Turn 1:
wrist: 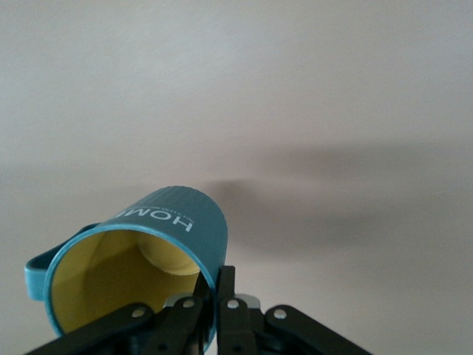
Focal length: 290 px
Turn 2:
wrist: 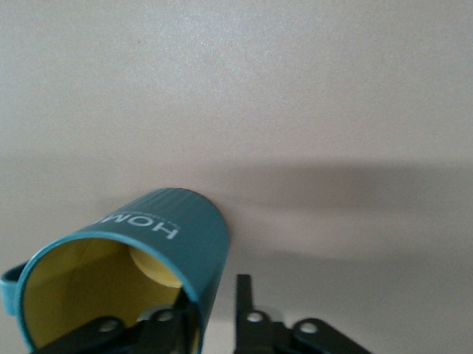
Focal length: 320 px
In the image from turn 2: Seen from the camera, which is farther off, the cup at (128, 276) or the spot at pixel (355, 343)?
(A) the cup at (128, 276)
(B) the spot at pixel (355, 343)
A

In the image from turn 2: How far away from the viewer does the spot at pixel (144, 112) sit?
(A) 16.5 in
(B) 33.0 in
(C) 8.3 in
C

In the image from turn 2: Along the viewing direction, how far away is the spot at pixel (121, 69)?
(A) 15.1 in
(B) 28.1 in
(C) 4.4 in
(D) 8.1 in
D

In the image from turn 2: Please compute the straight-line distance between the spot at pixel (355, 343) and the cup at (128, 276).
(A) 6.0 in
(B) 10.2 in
A

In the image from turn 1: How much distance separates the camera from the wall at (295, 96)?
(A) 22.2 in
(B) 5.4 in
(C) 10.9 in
C

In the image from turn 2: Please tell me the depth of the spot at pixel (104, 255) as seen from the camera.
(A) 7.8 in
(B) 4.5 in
A

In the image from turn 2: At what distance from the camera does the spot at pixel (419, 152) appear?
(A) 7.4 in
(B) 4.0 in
A

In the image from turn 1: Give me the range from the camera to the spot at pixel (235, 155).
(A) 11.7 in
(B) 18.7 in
A

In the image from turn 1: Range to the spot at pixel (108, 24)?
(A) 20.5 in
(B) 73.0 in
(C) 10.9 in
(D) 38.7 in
C

